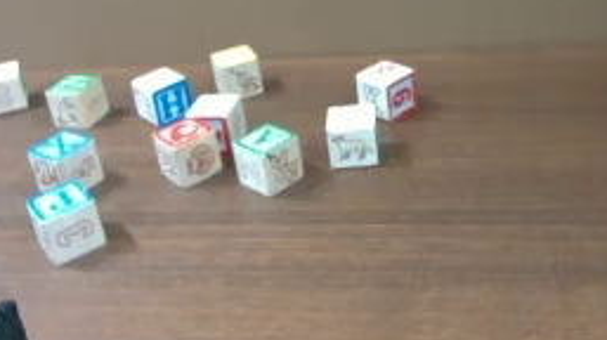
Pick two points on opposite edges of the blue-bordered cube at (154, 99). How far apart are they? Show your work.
Real size: about 4.0 cm
Endpoints: (136, 106), (189, 88)
Size in the image = sqrt((189 - 136)^2 + (106 - 88)^2) = 56 px
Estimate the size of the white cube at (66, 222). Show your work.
Real size: about 4.0 cm
Endpoints: (53, 189), (80, 257)
Size in the image = sqrt((80 - 53)^2 + (257 - 189)^2) = 73 px
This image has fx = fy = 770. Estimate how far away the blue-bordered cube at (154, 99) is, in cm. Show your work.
Depth = focal length * real size / size in the image = 770 * 4.0 / 56 = 55.0 cm
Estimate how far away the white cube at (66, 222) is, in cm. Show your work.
Depth = focal length * real size / size in the image = 770 * 4.0 / 73 = 42.2 cm
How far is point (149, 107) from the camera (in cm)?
54.8
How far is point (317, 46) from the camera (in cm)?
64.3
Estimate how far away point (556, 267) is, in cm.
38.1
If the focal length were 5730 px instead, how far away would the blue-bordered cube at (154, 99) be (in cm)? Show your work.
Depth = focal length * real size / size in the image = 5730 * 4.0 / 56 = 409.3 cm
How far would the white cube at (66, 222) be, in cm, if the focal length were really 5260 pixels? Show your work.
Depth = focal length * real size / size in the image = 5260 * 4.0 / 73 = 288.2 cm
